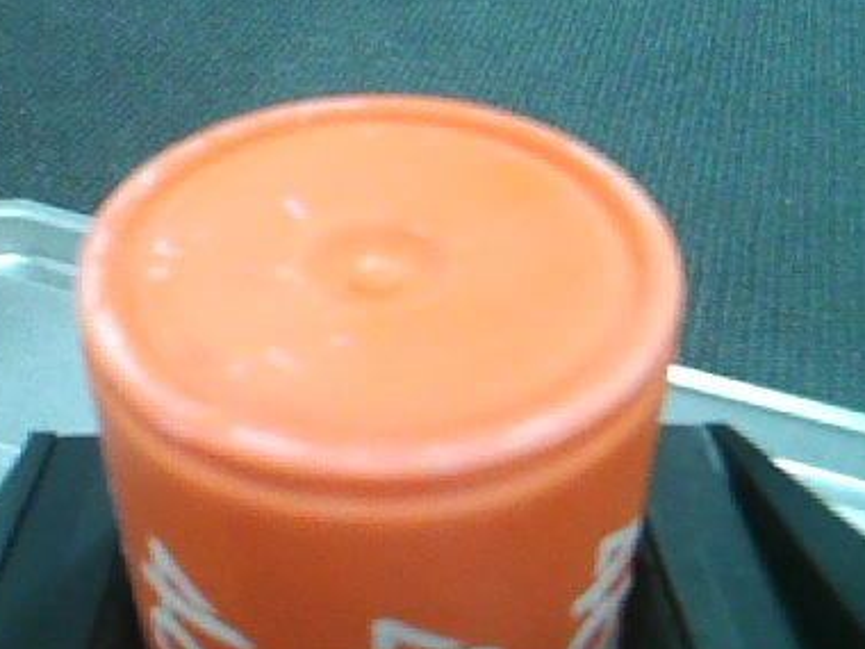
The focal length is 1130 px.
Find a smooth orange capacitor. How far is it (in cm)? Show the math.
Pixel: (383, 317)
Opposite edges: (103, 439), (654, 439)
Size in pixels = 654 - 103 = 551 px
Physical size ~ 3.6 cm
Distance = focal length * physical size / size in pixels = 1130 * 3.6 / 551 = 7.4 cm
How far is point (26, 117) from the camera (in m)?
0.24
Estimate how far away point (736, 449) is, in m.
0.10
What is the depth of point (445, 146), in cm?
8.9
